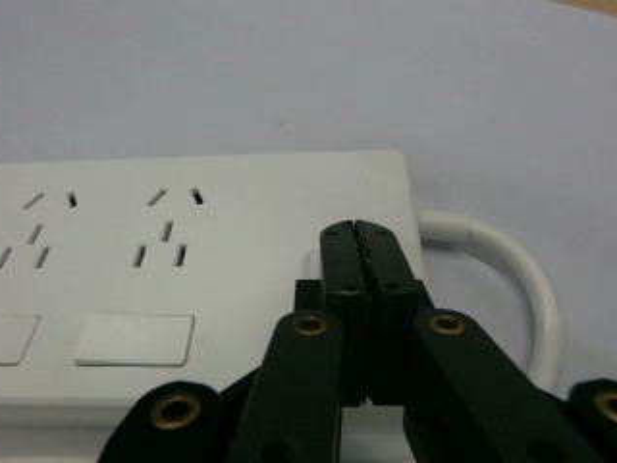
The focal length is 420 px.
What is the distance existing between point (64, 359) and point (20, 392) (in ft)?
0.039

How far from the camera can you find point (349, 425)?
0.287 ft

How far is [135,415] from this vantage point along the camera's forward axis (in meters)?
0.056

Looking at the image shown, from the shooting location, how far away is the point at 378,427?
0.287 ft

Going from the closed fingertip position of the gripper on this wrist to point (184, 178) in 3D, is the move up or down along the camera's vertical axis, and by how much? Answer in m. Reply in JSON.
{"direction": "up", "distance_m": 0.025}

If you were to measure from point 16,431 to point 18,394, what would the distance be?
19 millimetres

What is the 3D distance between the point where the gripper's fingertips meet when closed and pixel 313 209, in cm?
2.5

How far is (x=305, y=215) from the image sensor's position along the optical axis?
13.0 cm

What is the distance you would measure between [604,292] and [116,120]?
21.7 centimetres

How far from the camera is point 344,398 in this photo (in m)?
0.079

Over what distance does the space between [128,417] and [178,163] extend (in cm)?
10.8

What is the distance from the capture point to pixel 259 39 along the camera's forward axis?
0.243m

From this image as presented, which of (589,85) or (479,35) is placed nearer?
(589,85)

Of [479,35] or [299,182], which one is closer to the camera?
[299,182]

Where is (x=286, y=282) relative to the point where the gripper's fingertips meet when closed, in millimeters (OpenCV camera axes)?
(-17, 8, 3)

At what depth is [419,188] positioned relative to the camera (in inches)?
6.46

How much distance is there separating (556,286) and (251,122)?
14.2 centimetres

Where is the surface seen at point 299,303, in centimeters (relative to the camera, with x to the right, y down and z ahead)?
(-0.2, 1.5, 8.5)

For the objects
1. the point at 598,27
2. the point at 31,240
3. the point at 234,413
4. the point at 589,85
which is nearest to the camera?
the point at 234,413

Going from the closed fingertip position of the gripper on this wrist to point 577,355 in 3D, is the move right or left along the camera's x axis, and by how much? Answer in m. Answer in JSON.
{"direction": "right", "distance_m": 0.067}

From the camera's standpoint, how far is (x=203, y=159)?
149 millimetres

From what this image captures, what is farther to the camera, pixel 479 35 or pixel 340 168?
pixel 479 35

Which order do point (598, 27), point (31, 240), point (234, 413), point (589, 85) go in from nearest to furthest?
point (234, 413), point (31, 240), point (589, 85), point (598, 27)

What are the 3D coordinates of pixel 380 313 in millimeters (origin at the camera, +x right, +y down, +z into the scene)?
(13, 15, 74)

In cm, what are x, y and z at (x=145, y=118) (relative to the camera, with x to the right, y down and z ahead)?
(-8.0, -5.5, 20.7)

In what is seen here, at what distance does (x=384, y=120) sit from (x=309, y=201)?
7.9cm

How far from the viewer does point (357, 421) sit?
0.285 feet
